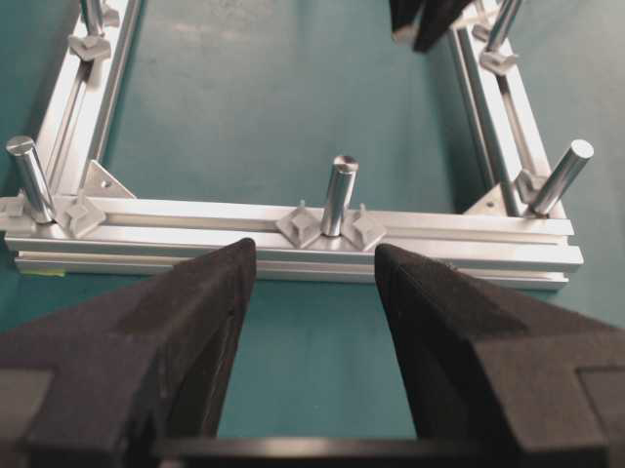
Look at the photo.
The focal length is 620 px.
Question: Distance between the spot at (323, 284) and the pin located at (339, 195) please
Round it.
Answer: Approx. 7 cm

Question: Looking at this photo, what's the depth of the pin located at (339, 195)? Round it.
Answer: Approx. 31 cm

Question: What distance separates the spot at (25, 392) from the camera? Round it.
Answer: Approx. 7 cm

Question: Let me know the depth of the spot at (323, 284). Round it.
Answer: Approx. 35 cm

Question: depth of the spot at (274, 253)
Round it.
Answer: Approx. 33 cm

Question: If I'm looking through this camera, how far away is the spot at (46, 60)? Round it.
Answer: Approx. 43 cm

